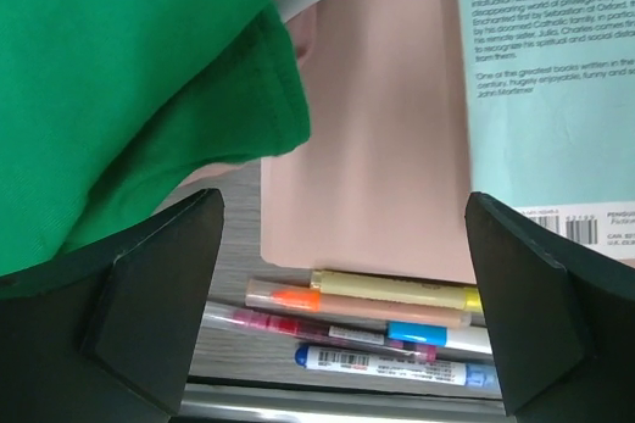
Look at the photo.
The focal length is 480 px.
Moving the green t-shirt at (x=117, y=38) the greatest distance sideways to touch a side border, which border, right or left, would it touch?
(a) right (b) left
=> (a) right
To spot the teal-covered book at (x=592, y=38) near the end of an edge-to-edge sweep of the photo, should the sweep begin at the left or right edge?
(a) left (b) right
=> (a) left
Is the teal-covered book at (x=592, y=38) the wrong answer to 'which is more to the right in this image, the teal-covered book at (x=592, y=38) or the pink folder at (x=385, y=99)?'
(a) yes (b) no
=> (b) no
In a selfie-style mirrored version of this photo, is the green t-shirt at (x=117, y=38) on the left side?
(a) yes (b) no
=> (b) no
